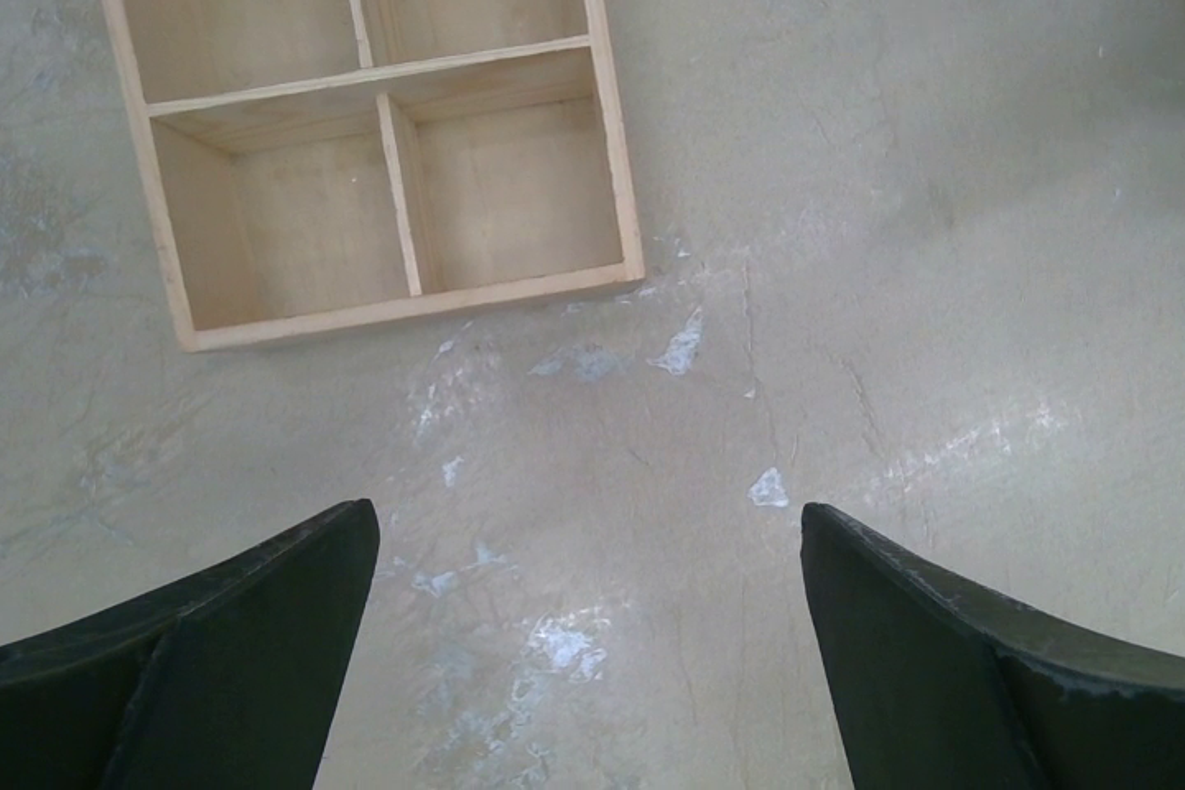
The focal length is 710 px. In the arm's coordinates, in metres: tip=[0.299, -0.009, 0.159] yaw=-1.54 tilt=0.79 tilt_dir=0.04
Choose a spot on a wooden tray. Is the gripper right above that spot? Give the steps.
Wooden tray: pixel (410, 181)
Going straight down, the gripper lands at: (602, 437)
Error right in the picture ≈ -0.071 m
Error up in the picture ≈ 0.097 m
Picture right, in the arm's axes = (cos(yaw), sin(yaw)) = (cos(-1.54), sin(-1.54)) = (0.031, -1.000)
Picture up, in the arm's axes = (-sin(yaw), cos(yaw)) = (1.000, 0.031)
Move = error right × picture right + error up × picture up = -0.071 × (0.031, -1.000) + 0.097 × (1.000, 0.031) = (0.095, 0.074) m
New position = tip + move = (0.299, -0.009) + (0.095, 0.074) = (0.394, 0.065) m
Distance to move = √(0.095² + 0.074²) = 0.120 m
Lined up (within 0.02 m)? 0.120 ≥ 0.02, so no
